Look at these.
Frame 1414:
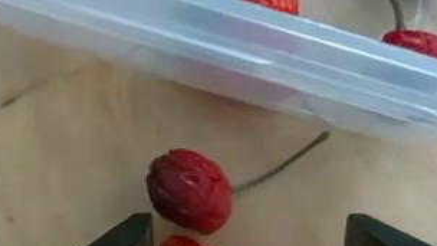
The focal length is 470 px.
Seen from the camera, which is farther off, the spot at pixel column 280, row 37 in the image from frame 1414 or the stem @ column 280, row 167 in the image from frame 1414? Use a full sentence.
As for the spot at pixel column 280, row 37 in the image from frame 1414 and the stem @ column 280, row 167 in the image from frame 1414, the farther away is the stem @ column 280, row 167 in the image from frame 1414.
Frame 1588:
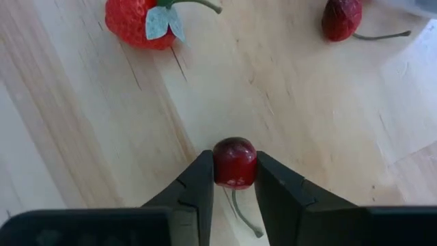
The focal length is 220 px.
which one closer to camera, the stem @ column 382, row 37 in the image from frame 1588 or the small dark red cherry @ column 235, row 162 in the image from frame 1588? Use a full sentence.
Depth-wise, of the stem @ column 382, row 37 in the image from frame 1588 and the small dark red cherry @ column 235, row 162 in the image from frame 1588, the nearer is the small dark red cherry.
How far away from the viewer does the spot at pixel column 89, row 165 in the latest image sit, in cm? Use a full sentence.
From the look of it, the spot at pixel column 89, row 165 in the latest image is 11.5cm from the camera.
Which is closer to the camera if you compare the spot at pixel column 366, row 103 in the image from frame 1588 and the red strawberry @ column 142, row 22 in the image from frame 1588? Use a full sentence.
Weighing the spot at pixel column 366, row 103 in the image from frame 1588 against the red strawberry @ column 142, row 22 in the image from frame 1588 for camera distance, the nearer is the red strawberry @ column 142, row 22 in the image from frame 1588.
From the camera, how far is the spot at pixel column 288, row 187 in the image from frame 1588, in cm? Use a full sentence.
The distance from the camera to the spot at pixel column 288, row 187 in the image from frame 1588 is 6.9cm.
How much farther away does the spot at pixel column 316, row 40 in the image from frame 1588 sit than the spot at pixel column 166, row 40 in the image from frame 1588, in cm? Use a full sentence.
Measured from the camera, the spot at pixel column 316, row 40 in the image from frame 1588 sits behind the spot at pixel column 166, row 40 in the image from frame 1588 by 2.2cm.
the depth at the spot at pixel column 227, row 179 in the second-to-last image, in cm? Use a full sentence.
The spot at pixel column 227, row 179 in the second-to-last image sits 12.7cm from the camera.
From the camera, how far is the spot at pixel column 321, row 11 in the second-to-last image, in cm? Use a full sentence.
From the lens, the spot at pixel column 321, row 11 in the second-to-last image is about 14.3cm away.
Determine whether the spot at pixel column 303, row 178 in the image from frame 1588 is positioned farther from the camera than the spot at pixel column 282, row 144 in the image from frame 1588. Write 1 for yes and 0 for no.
0
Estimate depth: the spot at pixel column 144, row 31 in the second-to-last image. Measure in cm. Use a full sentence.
The distance between the lens and the spot at pixel column 144, row 31 in the second-to-last image is 6.7cm.
